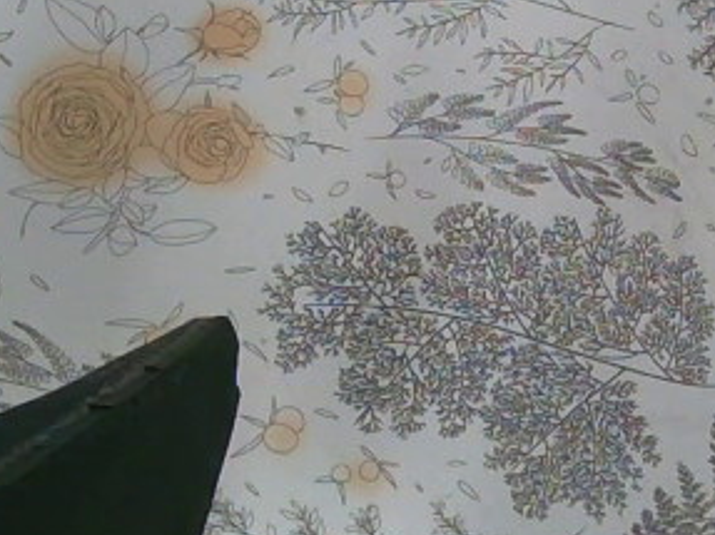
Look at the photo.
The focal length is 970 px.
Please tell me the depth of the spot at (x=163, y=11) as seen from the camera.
roughly 33.9 centimetres
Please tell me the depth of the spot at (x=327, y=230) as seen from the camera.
roughly 33.2 centimetres
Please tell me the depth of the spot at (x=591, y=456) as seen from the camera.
roughly 32.5 centimetres
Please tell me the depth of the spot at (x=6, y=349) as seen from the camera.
roughly 32.5 centimetres
